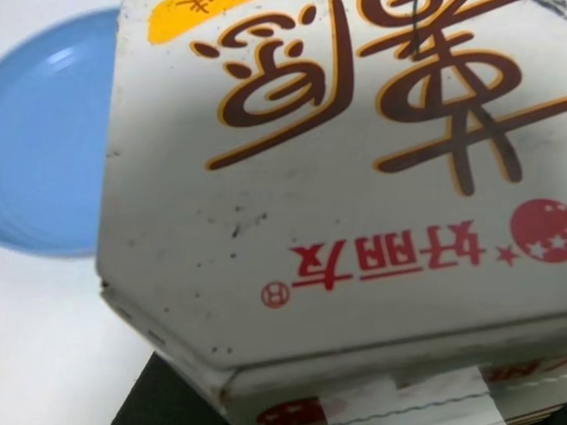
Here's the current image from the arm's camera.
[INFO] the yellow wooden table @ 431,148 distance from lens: not in the image
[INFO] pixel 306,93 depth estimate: 6.2 centimeters
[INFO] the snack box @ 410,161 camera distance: 5.5 centimeters
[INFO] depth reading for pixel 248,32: 6.8 centimeters
